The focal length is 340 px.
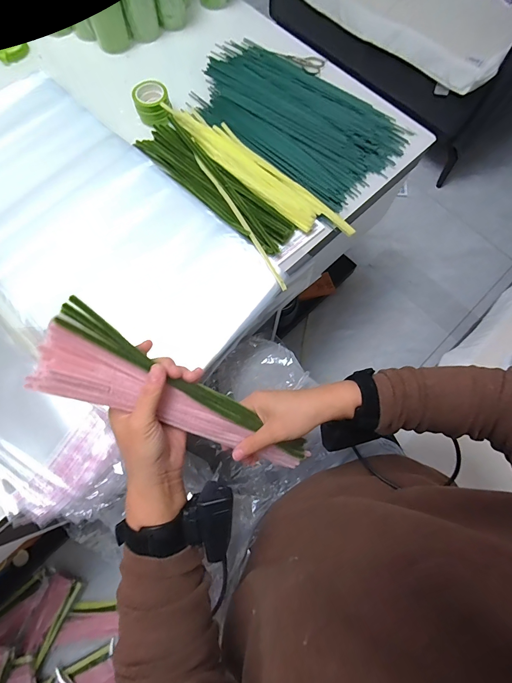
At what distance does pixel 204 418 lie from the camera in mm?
332

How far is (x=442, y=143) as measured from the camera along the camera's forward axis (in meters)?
1.16

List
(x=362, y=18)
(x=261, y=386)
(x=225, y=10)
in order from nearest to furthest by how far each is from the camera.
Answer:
(x=261, y=386), (x=225, y=10), (x=362, y=18)

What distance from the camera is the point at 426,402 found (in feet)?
1.16

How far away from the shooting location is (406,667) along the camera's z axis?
7.65 inches

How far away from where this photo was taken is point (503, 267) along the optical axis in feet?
3.90

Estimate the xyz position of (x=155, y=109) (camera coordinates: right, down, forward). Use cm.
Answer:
(-17.4, -40.1, 58.3)

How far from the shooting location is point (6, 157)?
58.1 cm

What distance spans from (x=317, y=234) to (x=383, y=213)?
78.1 cm

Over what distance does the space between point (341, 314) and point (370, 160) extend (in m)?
0.55

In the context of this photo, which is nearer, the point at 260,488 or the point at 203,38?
the point at 260,488

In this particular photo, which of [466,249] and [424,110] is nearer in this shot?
[424,110]

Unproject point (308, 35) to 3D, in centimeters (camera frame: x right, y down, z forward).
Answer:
(19.6, -114.4, 125.9)

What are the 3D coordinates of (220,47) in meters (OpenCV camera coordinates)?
(-0.069, -0.579, 0.663)

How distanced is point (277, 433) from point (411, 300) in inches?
37.49

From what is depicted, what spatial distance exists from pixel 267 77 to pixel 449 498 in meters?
0.75

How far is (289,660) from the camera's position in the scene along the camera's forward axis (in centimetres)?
22.6

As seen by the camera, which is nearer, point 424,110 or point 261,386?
point 261,386

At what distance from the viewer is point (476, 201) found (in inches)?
50.55

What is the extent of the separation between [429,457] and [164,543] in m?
0.51

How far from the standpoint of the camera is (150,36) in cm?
67.9

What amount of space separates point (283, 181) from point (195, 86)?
27.6 cm

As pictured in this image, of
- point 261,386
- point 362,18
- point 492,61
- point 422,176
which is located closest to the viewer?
point 261,386
